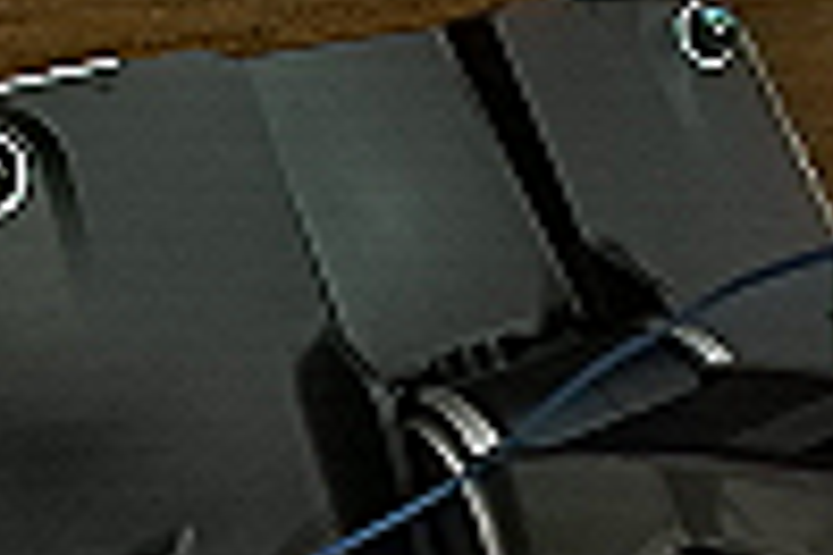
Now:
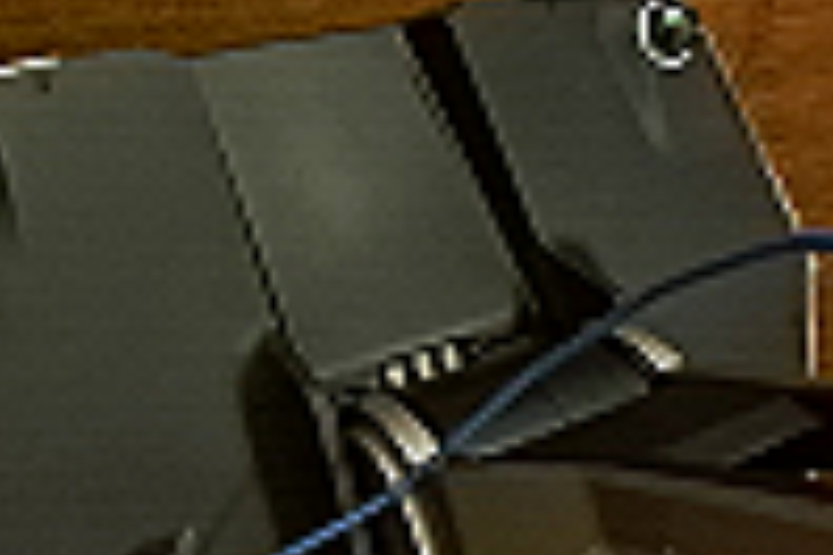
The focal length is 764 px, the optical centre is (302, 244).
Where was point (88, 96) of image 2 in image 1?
[148, 96]
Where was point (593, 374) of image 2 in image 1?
[645, 367]
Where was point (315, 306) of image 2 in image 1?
[367, 300]
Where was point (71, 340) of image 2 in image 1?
[136, 332]
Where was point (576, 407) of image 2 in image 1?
[632, 400]
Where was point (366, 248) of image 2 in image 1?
[414, 244]
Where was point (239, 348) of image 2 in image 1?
[297, 342]
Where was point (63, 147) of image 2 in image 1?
[125, 145]
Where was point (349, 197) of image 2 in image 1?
[397, 195]
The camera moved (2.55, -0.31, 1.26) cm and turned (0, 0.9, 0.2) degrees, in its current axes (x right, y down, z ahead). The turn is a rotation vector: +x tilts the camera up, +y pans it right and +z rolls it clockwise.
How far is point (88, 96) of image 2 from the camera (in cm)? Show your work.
In image 1: (148, 96)
Lens distortion: small
Without the rotation = (148, 96) rotated by (0, -0.9, -0.2) degrees = (135, 96)
Parallax in x = 135 - 88 = 47 px
Pixels from centre = 135 - 302 = -167 px
Depth = (focal length · move right - pixels from centre · move ahead) / parallax = (764 · 2.55 - (-167) · 1.26) / 47 = (1948.2 - (-210.42)) / 47 = 2158.62 / 47 = 45.9 cm
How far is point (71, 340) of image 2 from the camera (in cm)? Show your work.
In image 1: (136, 332)
Lens distortion: small
Without the rotation = (136, 332) rotated by (0, -0.9, -0.2) degrees = (124, 333)
Parallax in x = 124 - 71 = 53 px
Pixels from centre = 124 - 302 = -178 px
Depth = (focal length · move right - pixels from centre · move ahead) / parallax = (764 · 2.55 - (-178) · 1.26) / 53 = (1948.2 - (-224.28)) / 53 = 2172.48 / 53 = 41.0 cm
